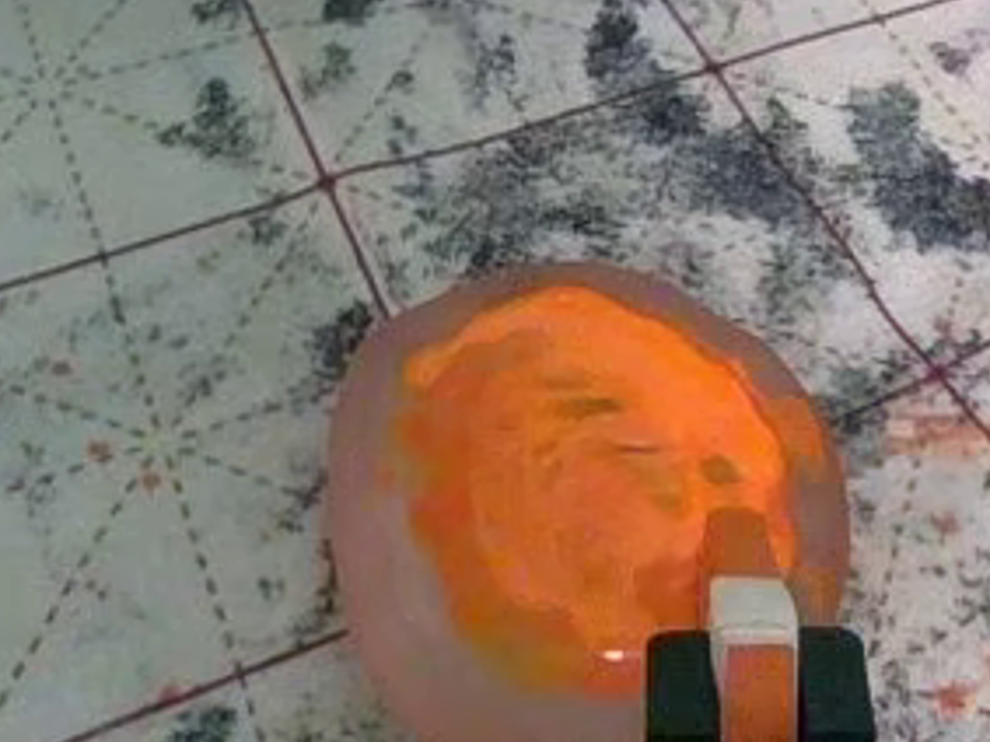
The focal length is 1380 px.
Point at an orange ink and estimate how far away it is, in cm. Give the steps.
Position in the image: (575, 439)
Edge pixels: (444, 586), (732, 364)
Size in the image = sqrt((732 - 444)^2 + (586 - 364)^2) = 364 px
Physical size: about 6.8 cm
Distance from the camera = focal length * physical size / size in the image = 1380 * 6.8 / 364 = 25.8 cm
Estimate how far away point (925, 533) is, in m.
0.26
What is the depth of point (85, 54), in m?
0.32
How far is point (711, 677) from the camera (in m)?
0.15
